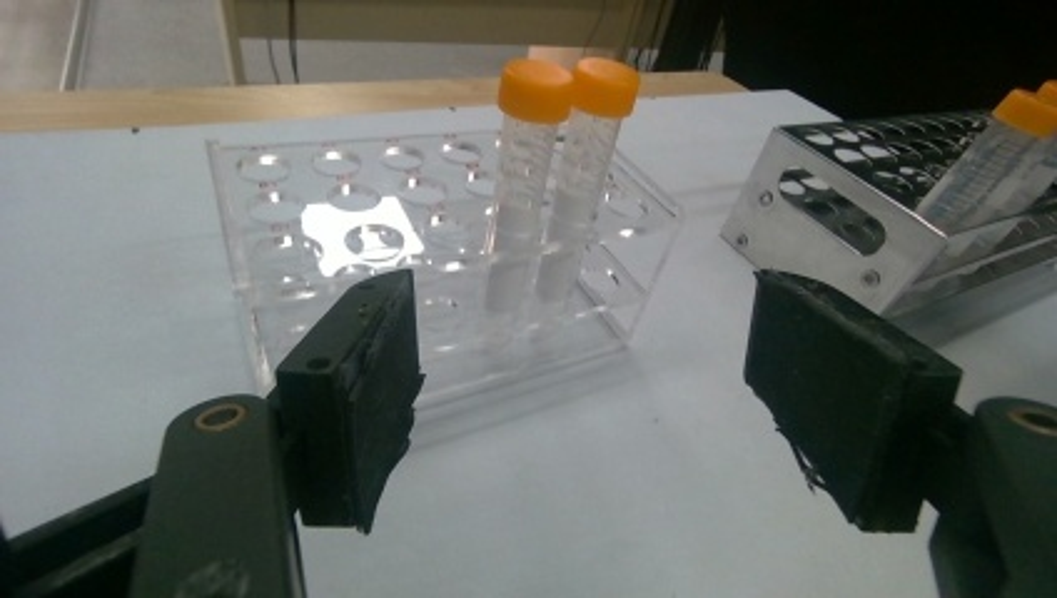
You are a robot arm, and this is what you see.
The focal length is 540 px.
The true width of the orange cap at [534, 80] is 19 mm.
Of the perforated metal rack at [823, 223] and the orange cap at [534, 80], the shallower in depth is the orange cap.
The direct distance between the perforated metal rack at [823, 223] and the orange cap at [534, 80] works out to 204 mm.
